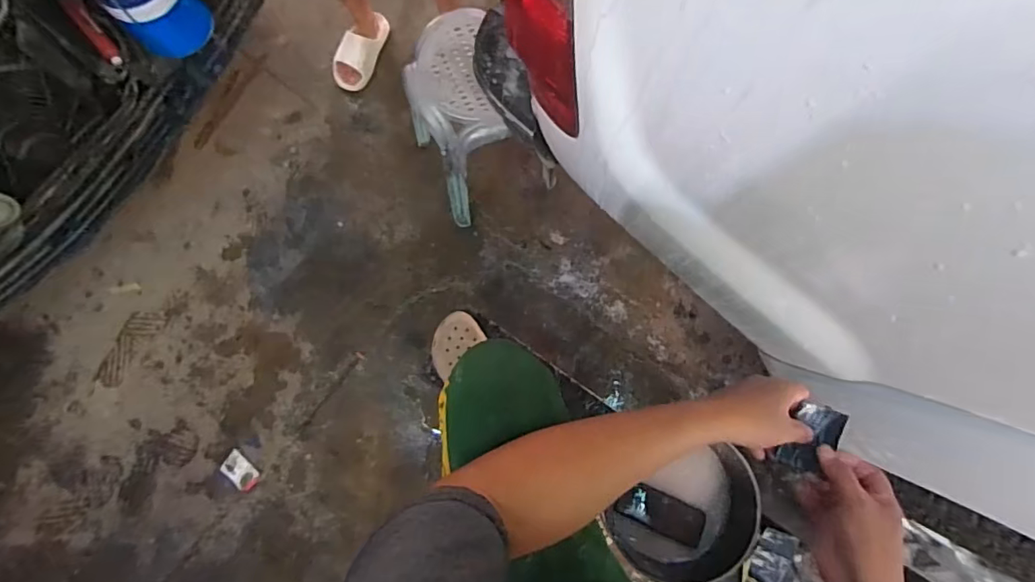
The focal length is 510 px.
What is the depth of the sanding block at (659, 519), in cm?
83.5
